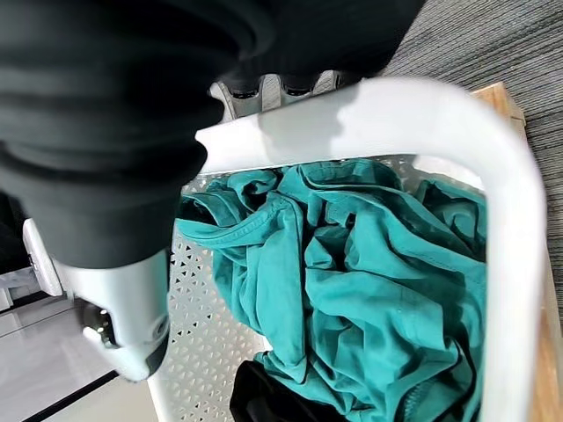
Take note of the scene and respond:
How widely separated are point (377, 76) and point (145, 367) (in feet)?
0.371

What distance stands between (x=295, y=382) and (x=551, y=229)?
1.594 ft

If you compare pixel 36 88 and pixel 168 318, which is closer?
pixel 36 88

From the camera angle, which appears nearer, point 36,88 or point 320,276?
point 36,88

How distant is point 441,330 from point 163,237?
5.39 inches

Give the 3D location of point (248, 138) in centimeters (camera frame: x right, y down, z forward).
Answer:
(-0.8, -3.6, 11.9)

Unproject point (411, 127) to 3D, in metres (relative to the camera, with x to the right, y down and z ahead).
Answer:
(0.044, -0.029, 0.086)

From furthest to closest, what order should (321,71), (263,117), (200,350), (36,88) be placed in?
(200,350), (263,117), (321,71), (36,88)

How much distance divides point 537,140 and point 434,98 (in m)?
0.491

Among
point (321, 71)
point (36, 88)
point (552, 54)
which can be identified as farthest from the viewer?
point (552, 54)

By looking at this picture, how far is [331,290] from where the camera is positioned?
164 mm

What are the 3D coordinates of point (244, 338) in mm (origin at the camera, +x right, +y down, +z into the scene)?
(-26, 127, 307)

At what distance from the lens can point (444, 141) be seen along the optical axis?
85 millimetres

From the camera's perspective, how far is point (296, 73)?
0.074 meters

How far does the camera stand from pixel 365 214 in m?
0.158

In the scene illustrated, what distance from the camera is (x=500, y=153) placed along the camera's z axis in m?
0.083

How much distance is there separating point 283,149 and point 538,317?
10.5cm

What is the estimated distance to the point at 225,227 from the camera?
22.5cm

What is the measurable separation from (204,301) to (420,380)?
19.3 centimetres

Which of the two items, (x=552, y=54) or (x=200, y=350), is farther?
(x=552, y=54)

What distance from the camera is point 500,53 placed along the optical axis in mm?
415

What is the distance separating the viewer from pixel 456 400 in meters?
0.136

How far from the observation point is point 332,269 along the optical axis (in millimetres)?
171
